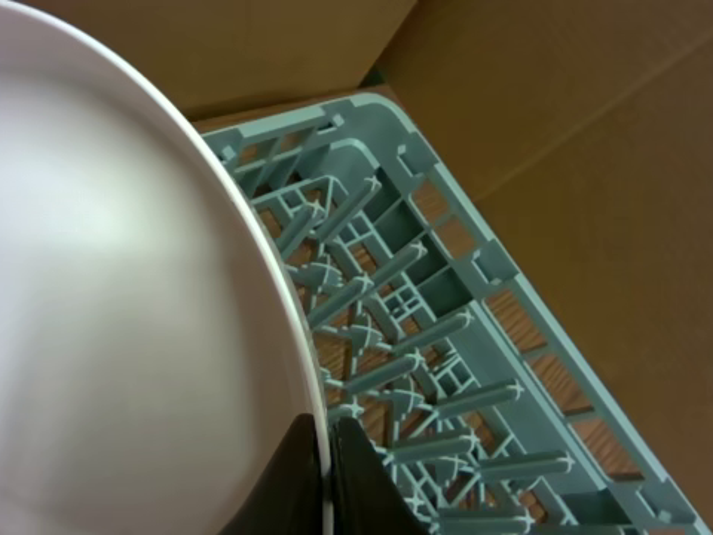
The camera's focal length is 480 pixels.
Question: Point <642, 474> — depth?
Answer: It's about 33.4 cm away.

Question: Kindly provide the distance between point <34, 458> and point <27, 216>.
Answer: approx 7.0 cm

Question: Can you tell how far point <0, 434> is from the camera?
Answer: The camera is 13.3 cm from point <0, 434>.

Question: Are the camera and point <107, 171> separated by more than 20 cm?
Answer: No

